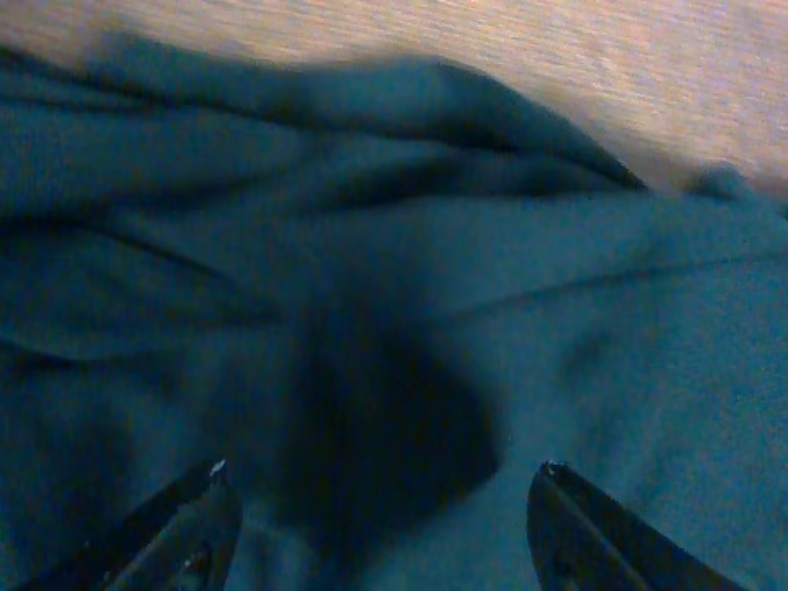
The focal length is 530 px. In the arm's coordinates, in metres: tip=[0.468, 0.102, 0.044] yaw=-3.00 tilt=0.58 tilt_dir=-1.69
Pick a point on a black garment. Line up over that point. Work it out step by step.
Black garment: pixel (325, 276)
Going straight down, the gripper lands at: (348, 444)
Offset right in the image: about -0.008 m
Offset up in the image: about 0.046 m
Image right, in the arm's axes = (cos(yaw), sin(yaw)) = (cos(-3.00), sin(-3.00)) = (-0.990, -0.141)
Image up, in the arm's axes = (-sin(yaw), cos(yaw)) = (0.141, -0.990)
Move = offset right * image right + offset up * image up = -0.008 * (-0.990, -0.141) + 0.046 * (0.141, -0.990) = (0.014, -0.044) m
Target = tip + move = (0.468, 0.102) + (0.014, -0.044) = (0.482, 0.058) m
Length of the move = sqrt(0.014^2 + (-0.044)^2) = 0.046 m
Lined up already (within 0.02 m)? 0.046 >= 0.02, so no
